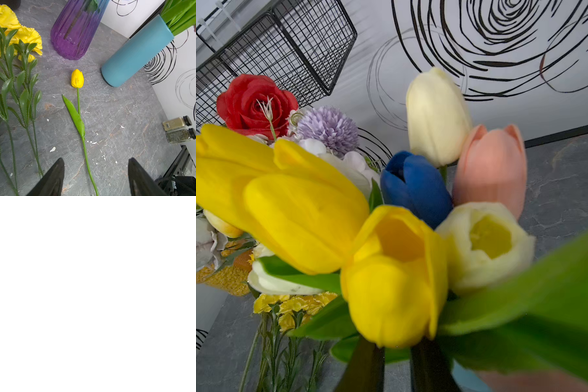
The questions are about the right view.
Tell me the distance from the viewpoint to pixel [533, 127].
Approximately 44.8 cm
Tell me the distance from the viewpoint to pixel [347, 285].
Approximately 7.2 cm
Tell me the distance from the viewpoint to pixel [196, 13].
Approximately 39.6 cm
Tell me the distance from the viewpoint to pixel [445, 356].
Approximately 6.5 cm
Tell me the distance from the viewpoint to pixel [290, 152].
Approximately 7.6 cm
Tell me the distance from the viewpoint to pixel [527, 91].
Approximately 40.2 cm
